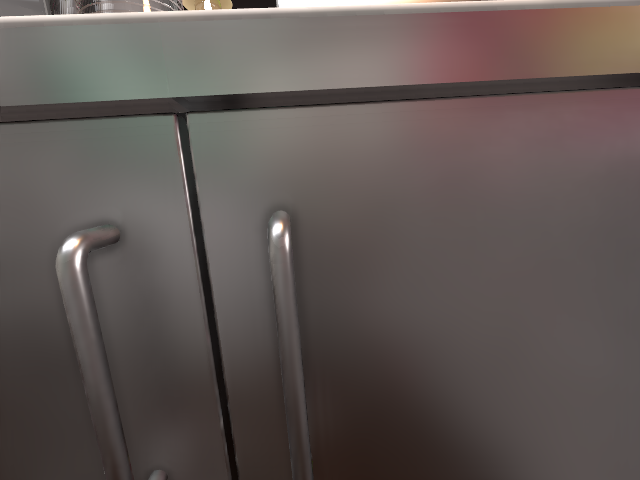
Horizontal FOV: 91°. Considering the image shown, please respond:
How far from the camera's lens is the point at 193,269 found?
0.634 ft

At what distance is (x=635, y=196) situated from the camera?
0.211 m

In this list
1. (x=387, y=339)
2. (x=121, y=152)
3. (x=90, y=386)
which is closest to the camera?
(x=90, y=386)

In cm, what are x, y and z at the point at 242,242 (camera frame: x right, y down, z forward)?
(-4.7, 0.2, 19.3)

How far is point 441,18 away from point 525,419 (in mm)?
276

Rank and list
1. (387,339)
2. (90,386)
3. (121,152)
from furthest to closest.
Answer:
(387,339) → (121,152) → (90,386)

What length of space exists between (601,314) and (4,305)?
0.390 m

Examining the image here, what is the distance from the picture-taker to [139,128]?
176 millimetres

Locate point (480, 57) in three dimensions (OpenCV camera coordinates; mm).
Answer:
(88, -101, 174)

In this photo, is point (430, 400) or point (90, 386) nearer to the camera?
point (90, 386)

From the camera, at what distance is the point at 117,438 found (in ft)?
0.548

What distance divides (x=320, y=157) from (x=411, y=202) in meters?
0.063

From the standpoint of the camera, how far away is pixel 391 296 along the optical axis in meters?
0.208

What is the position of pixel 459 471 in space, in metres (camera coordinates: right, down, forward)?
(0.106, 0.176, 0.240)

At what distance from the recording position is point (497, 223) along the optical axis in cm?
20.6

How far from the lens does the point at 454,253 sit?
0.678 feet

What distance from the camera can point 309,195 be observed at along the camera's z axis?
191 millimetres

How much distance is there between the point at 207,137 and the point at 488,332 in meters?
0.223

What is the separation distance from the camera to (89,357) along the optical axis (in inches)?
6.10

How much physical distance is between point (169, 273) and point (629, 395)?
1.135ft

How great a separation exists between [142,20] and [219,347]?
19.2cm

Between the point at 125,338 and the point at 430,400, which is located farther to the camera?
the point at 430,400
